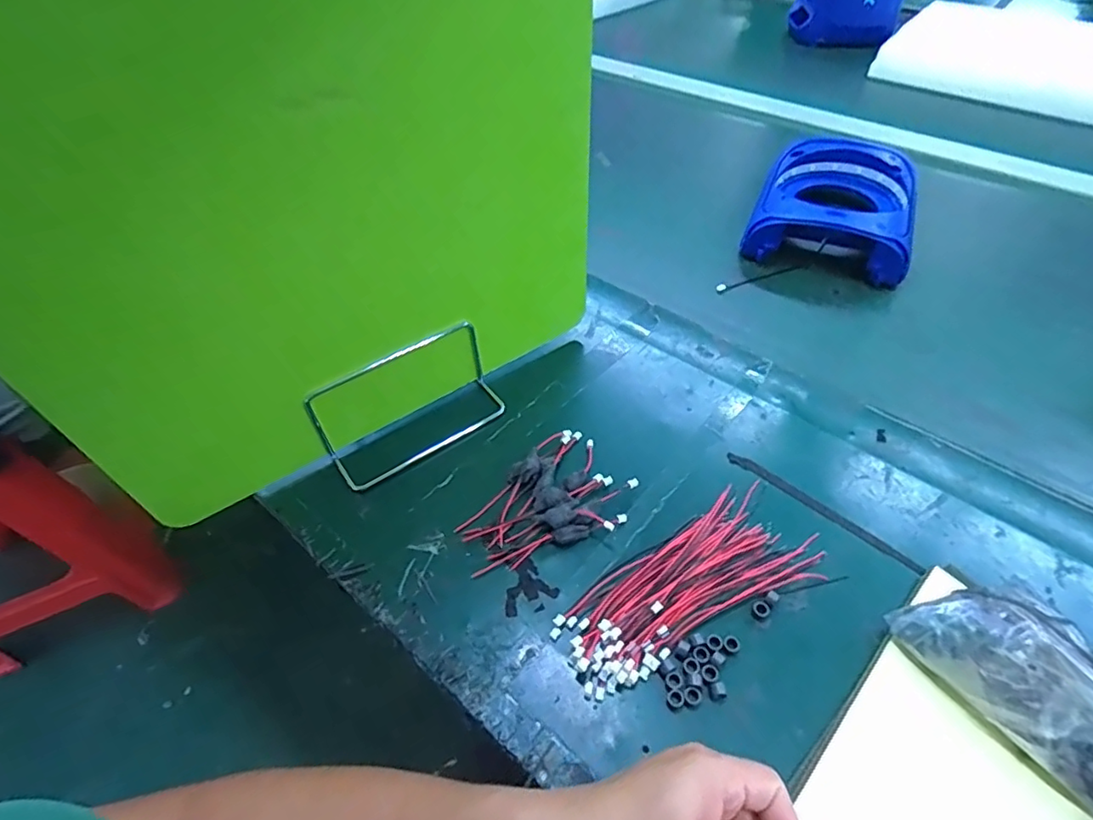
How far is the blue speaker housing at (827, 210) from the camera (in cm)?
64.1
